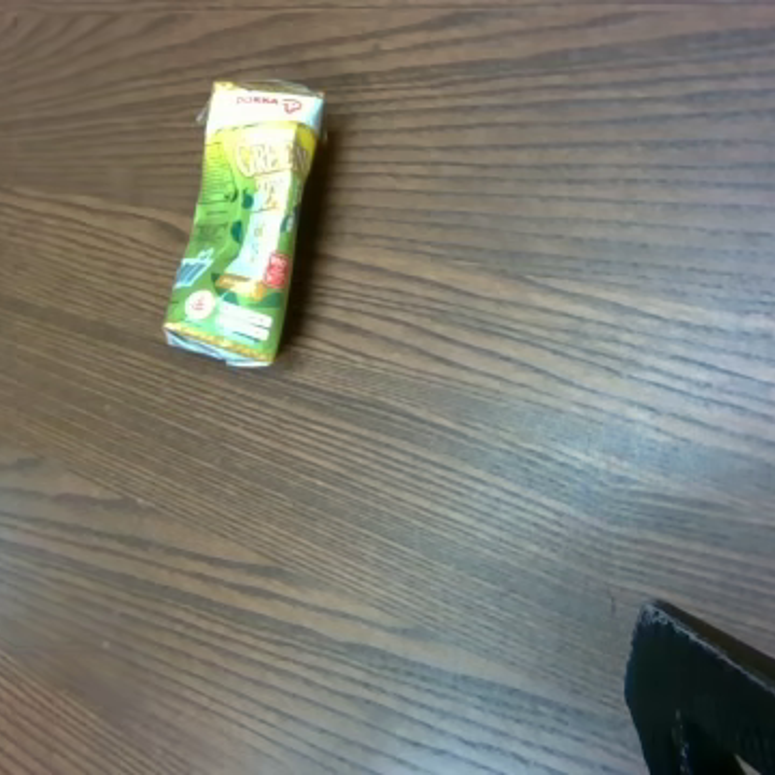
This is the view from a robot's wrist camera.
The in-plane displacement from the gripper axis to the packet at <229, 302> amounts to 0.03 meters left and 0.03 meters down.
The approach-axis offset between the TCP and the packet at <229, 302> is 0.24 meters.
